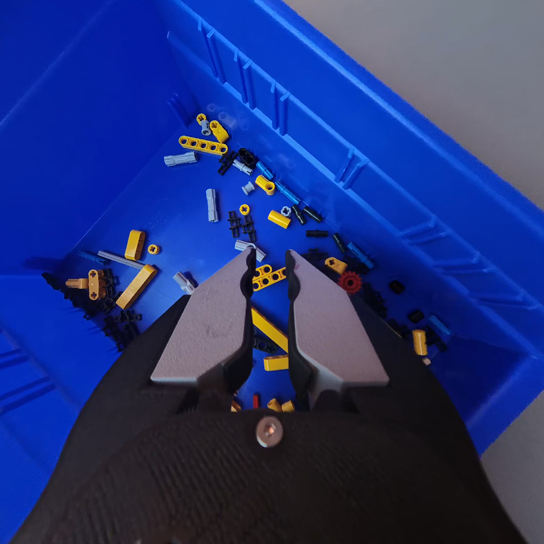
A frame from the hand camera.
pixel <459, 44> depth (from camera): 17.4 cm.
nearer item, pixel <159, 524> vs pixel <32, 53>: Pixel <159, 524>.
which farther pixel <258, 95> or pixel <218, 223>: Pixel <218, 223>.
